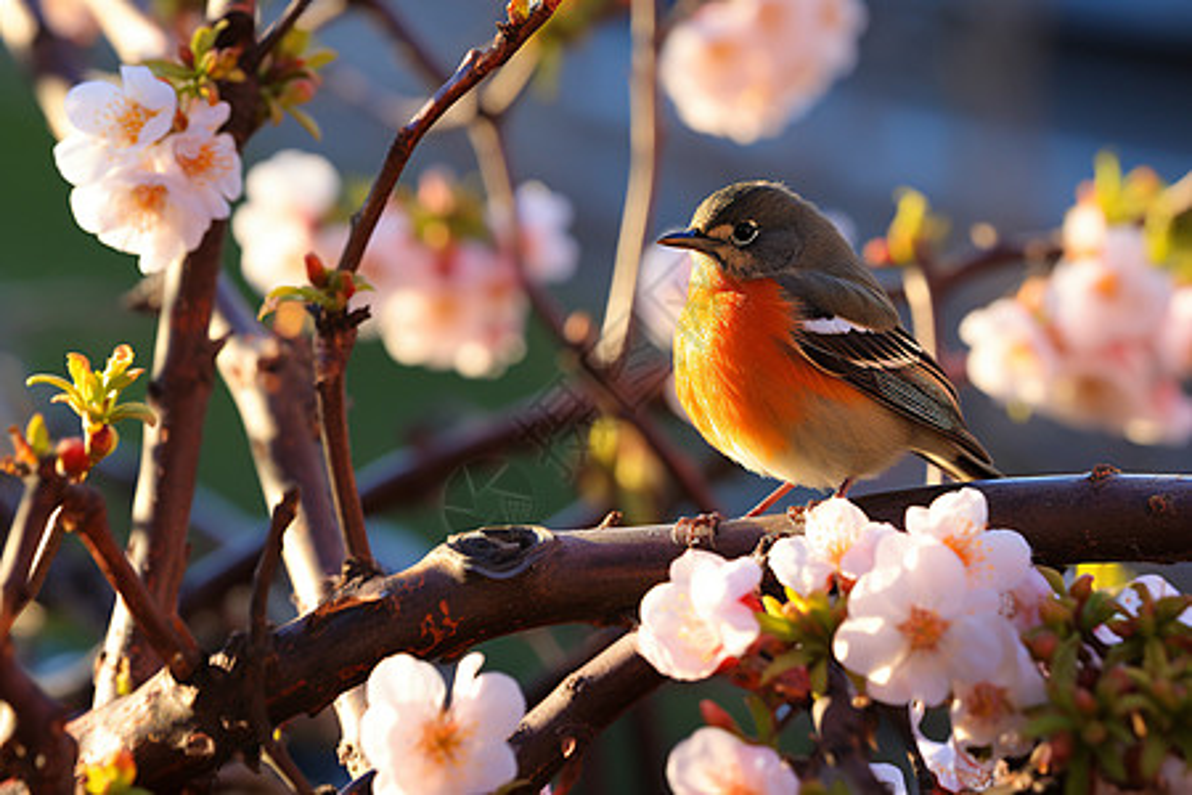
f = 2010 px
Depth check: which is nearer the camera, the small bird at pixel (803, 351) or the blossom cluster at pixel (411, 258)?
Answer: the small bird
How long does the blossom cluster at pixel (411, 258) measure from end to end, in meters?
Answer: 0.118 m
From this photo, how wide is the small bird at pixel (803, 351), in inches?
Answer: 2.5 in
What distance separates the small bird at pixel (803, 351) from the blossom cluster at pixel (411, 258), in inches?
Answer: 7.9 in
